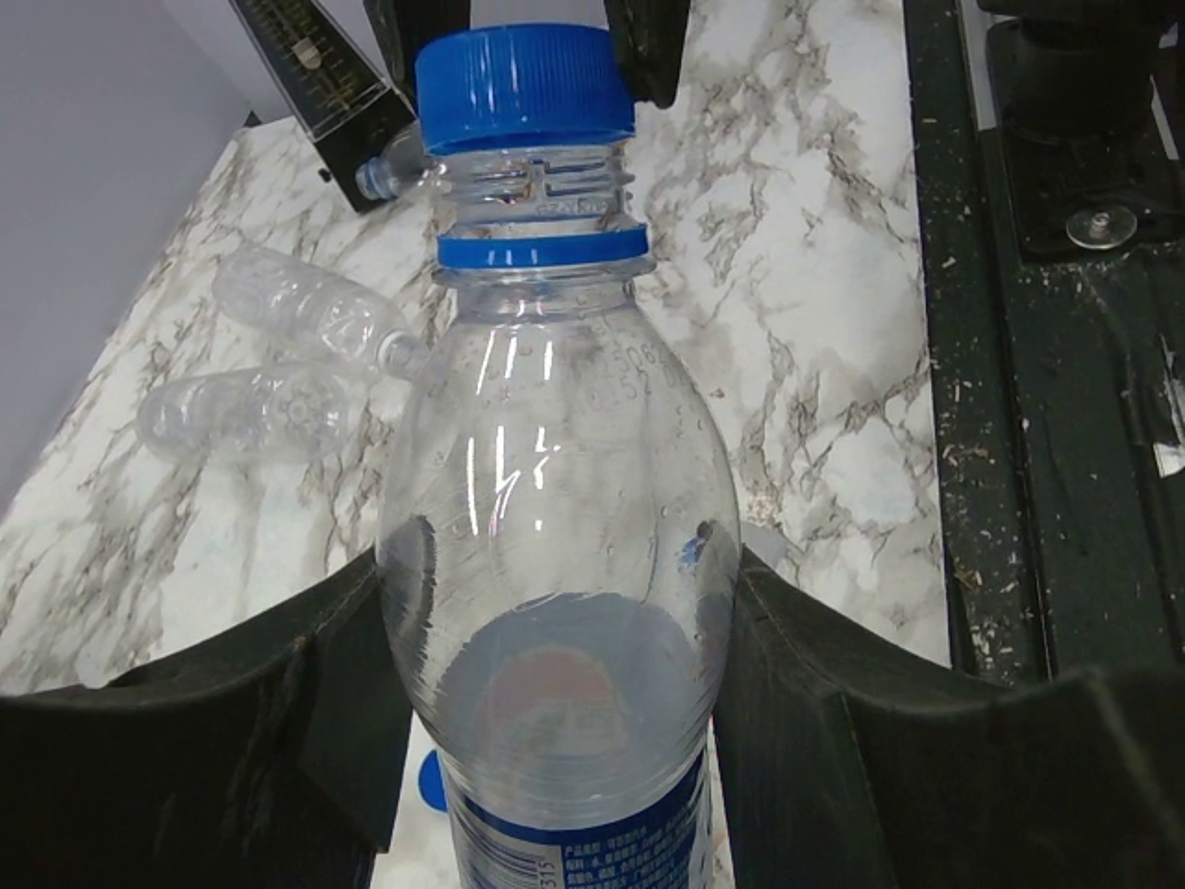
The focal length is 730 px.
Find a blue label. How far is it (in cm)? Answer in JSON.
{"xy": [643, 851], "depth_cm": 11.0}
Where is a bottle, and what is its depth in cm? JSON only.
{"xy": [561, 550], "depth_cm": 9.4}
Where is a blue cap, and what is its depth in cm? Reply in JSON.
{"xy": [515, 84], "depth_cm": 8.6}
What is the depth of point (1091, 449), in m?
0.317
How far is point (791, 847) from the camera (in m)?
0.081
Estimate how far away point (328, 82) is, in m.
0.564
